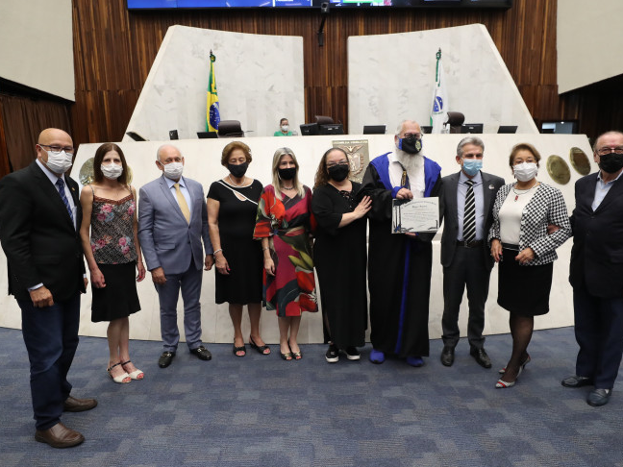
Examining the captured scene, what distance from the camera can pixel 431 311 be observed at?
11.8 ft

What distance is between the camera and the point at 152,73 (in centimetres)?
846

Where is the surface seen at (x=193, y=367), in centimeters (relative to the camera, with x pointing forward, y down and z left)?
(302, 96, 84)

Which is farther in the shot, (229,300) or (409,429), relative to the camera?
(229,300)

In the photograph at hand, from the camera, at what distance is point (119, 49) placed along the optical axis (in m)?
10.6

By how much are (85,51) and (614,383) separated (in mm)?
12110

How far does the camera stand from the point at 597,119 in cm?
1111

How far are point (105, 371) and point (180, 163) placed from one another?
1.58 meters

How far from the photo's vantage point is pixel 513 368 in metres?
2.67

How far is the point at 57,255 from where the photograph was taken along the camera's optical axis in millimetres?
2098

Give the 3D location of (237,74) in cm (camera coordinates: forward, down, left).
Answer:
(979, -361, 168)

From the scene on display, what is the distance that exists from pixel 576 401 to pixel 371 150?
131 inches

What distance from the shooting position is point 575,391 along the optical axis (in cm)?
263

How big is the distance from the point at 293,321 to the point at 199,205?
1.10m

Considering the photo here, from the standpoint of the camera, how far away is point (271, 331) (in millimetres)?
3515

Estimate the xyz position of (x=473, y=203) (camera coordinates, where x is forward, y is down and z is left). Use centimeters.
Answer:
(288, -20, -108)

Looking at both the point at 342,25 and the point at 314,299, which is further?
the point at 342,25

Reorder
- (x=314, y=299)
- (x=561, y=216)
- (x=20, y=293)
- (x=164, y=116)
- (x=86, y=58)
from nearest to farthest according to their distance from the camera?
1. (x=20, y=293)
2. (x=561, y=216)
3. (x=314, y=299)
4. (x=164, y=116)
5. (x=86, y=58)

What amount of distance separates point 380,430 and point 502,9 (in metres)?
11.9

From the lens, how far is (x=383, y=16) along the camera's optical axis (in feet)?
35.6

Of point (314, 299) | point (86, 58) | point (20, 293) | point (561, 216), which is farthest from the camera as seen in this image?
point (86, 58)

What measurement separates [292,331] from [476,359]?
1.34 meters

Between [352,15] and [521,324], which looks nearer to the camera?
[521,324]
